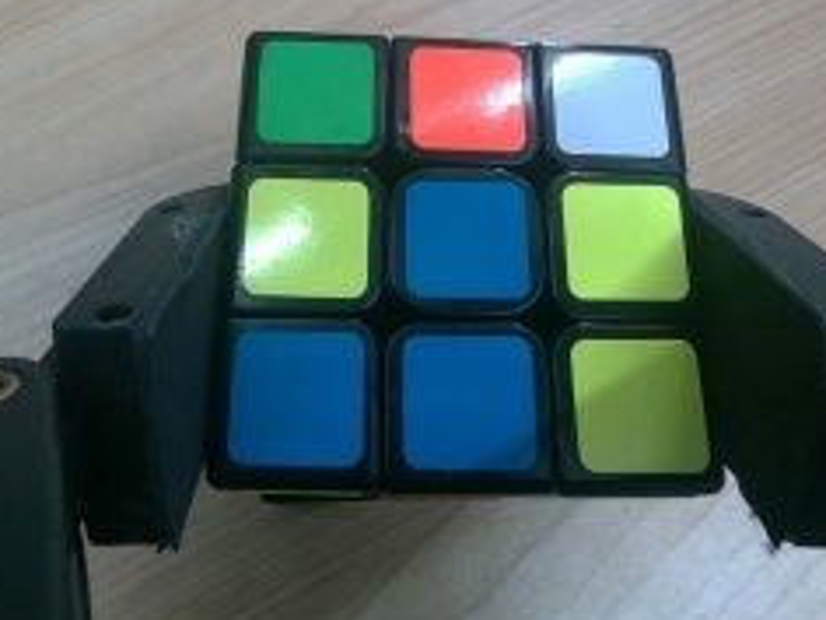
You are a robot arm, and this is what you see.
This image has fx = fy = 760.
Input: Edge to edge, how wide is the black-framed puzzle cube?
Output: 5.3 cm
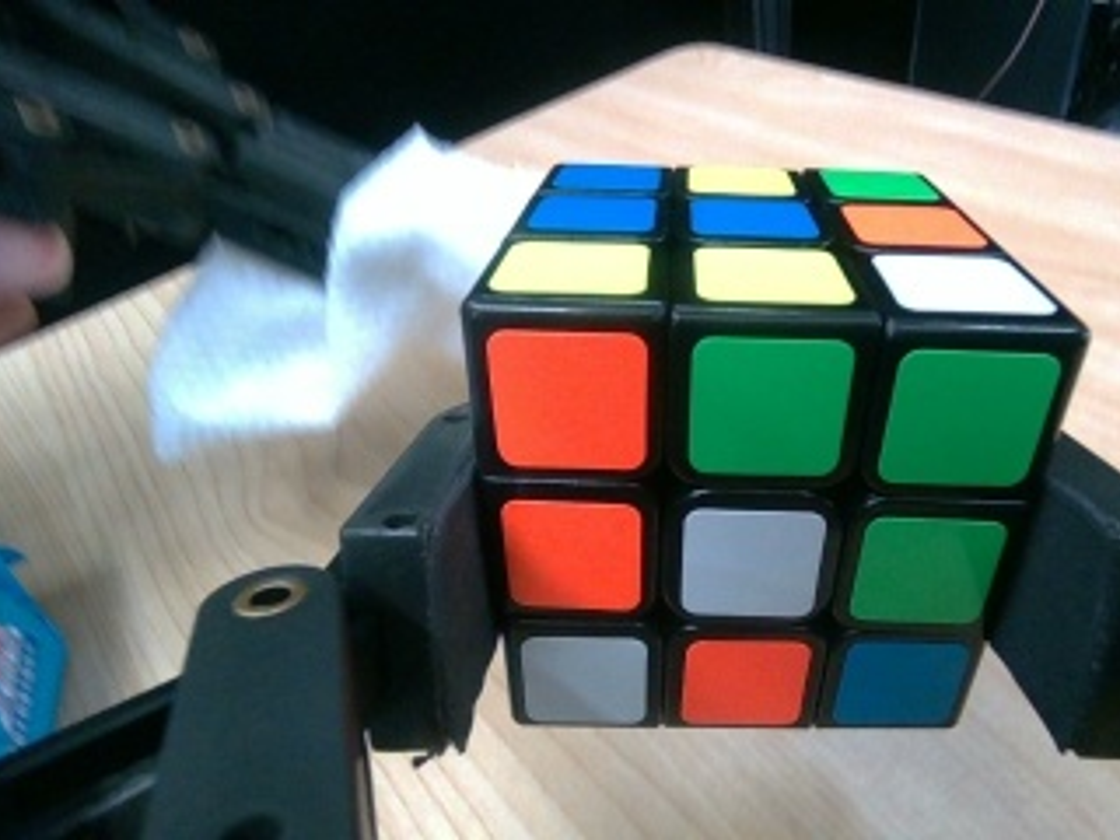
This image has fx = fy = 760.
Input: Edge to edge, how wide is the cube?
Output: 5.5 cm
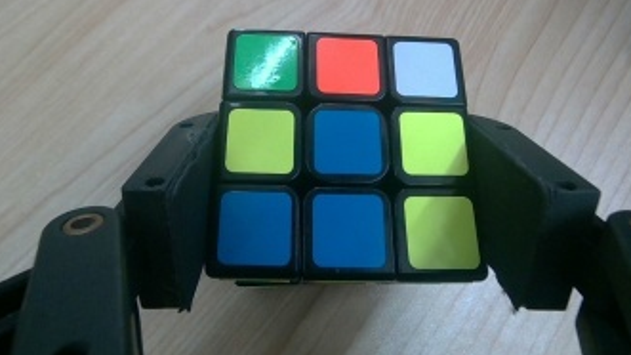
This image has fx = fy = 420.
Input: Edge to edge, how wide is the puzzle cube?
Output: 5.3 cm
